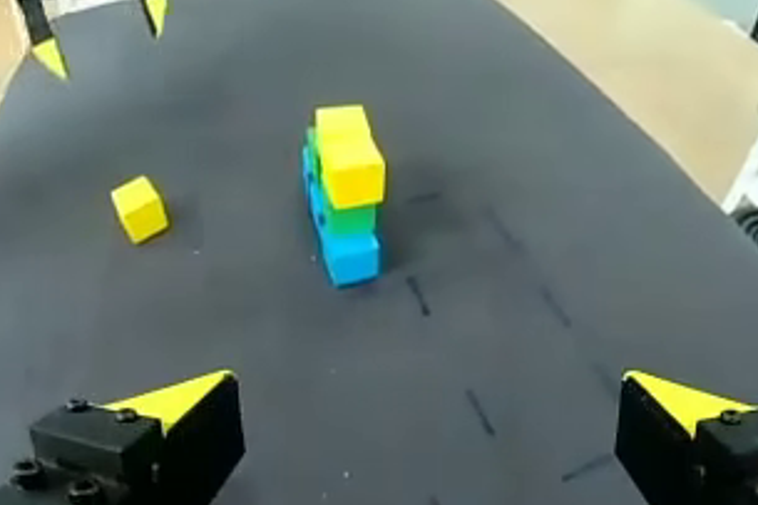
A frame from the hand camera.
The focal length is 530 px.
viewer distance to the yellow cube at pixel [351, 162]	29 centimeters.
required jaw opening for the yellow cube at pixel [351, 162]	4 centimeters.
